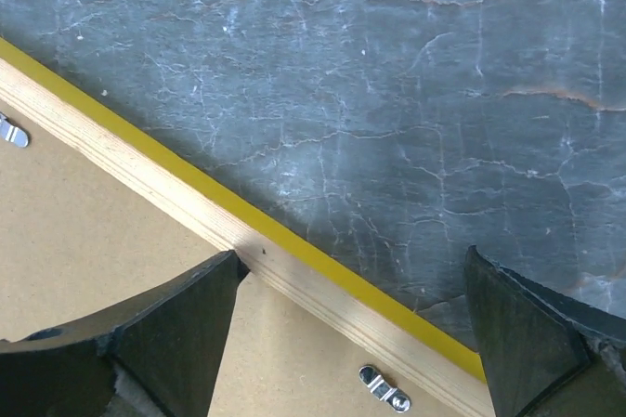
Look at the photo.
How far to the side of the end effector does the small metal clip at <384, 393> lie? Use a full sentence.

The left/right gap between the gripper fingers and the small metal clip at <384, 393> measures 1.3 cm right.

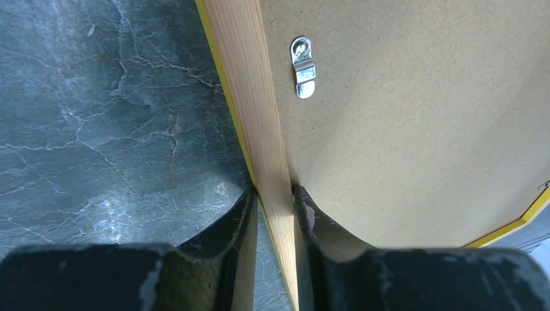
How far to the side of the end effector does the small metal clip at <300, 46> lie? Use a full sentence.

The left/right gap between the gripper fingers and the small metal clip at <300, 46> measures 1.0 cm right.

